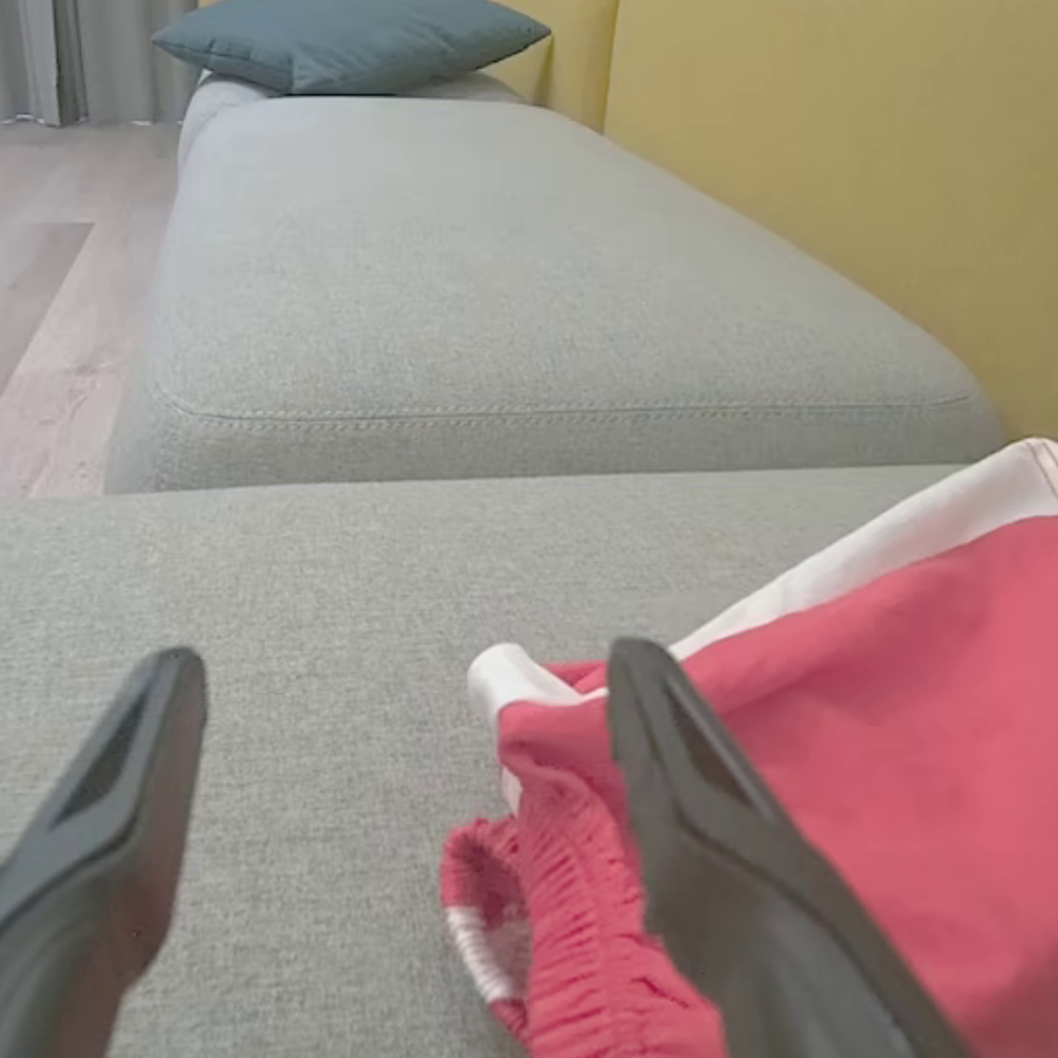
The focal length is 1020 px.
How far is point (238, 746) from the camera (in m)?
0.267
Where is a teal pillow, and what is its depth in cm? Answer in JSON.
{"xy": [376, 34], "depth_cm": 151.9}
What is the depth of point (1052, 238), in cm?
63.8
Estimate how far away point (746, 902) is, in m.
0.076
